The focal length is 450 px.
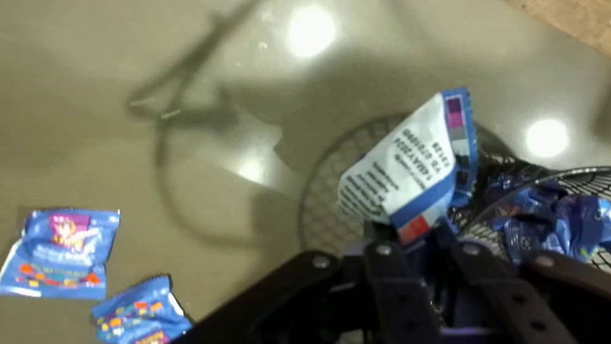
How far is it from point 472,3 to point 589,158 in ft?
0.480

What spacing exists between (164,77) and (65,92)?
71mm

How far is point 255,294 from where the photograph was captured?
0.347ft

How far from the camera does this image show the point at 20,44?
0.319 metres

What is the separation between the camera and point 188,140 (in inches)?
13.04

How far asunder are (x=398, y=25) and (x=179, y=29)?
0.495 feet

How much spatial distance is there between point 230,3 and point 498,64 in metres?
0.192

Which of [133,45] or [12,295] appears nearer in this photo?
[133,45]

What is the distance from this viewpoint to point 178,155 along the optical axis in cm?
33.4

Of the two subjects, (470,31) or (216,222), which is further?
(216,222)

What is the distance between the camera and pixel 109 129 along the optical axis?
33.1 centimetres

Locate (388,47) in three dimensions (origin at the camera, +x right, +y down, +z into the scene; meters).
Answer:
(0.058, -0.087, 0.315)

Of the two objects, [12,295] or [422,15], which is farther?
[12,295]

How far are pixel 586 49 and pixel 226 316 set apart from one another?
32.7 centimetres

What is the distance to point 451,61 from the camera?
12.45 inches

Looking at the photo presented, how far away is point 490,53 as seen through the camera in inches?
12.39

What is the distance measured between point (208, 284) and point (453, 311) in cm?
26.0

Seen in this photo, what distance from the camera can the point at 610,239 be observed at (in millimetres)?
268

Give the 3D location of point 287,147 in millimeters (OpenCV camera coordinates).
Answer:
(-13, -18, 331)

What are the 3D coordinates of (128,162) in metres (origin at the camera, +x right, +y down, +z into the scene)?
(-0.130, -0.007, 0.335)

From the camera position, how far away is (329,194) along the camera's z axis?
33.8 centimetres
